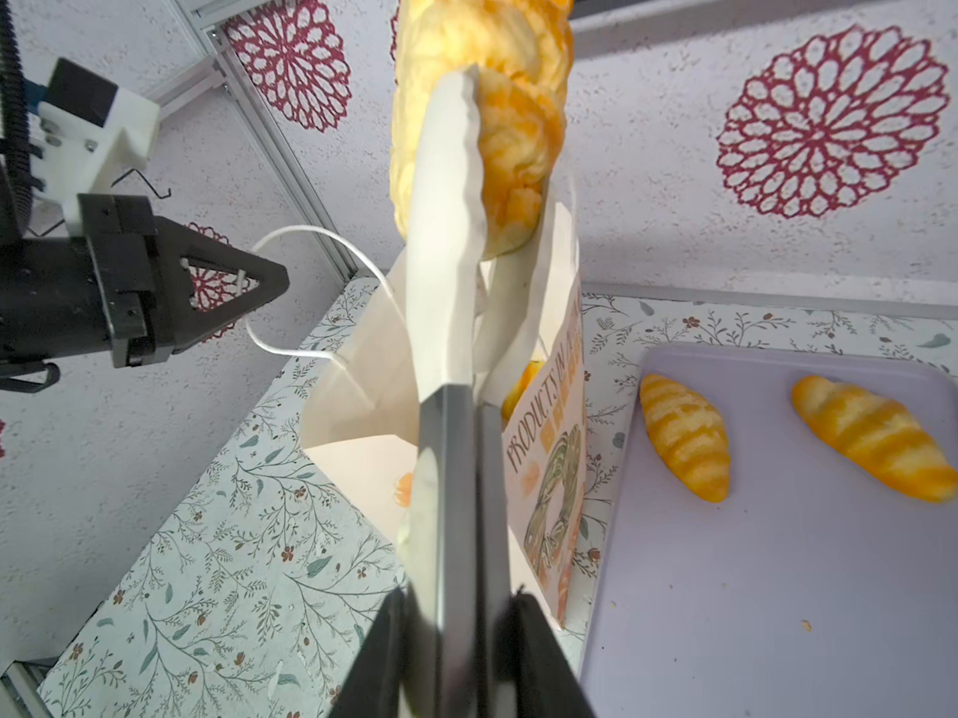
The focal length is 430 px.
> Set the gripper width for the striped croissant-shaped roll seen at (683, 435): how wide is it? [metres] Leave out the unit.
0.067
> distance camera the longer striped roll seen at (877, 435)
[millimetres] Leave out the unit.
361
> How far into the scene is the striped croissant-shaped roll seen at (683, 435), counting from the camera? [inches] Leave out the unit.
15.9
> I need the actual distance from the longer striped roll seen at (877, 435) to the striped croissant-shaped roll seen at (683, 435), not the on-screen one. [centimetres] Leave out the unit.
14.8
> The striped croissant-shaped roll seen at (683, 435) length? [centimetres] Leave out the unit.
12.6
